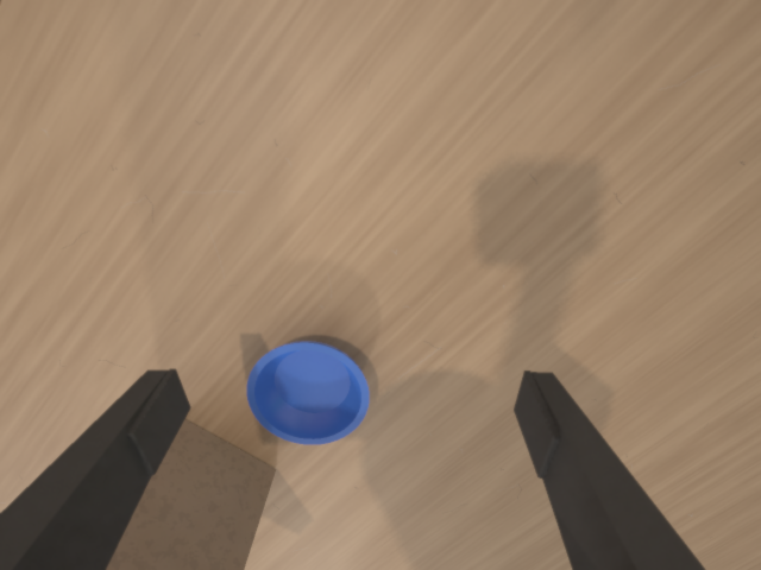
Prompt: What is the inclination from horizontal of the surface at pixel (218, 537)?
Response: approx. 90°

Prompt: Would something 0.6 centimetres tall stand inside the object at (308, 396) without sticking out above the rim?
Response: yep

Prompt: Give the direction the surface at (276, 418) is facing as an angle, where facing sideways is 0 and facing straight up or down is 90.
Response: approx. 26°

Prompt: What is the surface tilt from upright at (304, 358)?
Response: approx. 90°

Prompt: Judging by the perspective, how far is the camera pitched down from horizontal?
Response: approx. 70°

